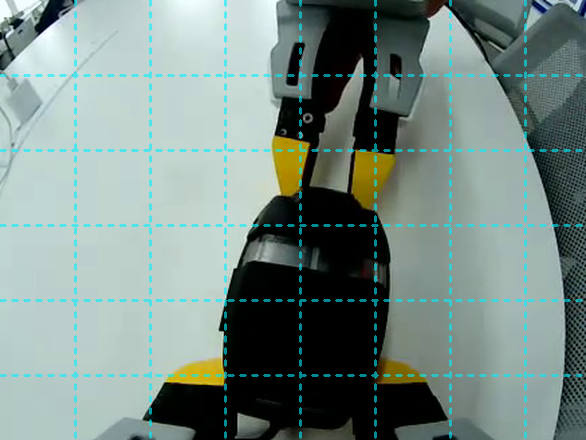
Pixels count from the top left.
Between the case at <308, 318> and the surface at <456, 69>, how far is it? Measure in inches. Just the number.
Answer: 13.5
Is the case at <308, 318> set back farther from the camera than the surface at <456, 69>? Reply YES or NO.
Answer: NO
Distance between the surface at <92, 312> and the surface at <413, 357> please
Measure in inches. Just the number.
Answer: 8.4
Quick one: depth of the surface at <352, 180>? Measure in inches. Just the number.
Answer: 5.9
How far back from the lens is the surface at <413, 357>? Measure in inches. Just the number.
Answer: 5.6
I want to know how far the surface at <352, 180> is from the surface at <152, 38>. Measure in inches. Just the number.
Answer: 15.0
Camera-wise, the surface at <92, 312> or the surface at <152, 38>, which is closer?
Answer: surface at <92, 312>
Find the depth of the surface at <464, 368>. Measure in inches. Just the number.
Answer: 5.4
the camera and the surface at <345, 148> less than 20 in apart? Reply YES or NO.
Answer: YES
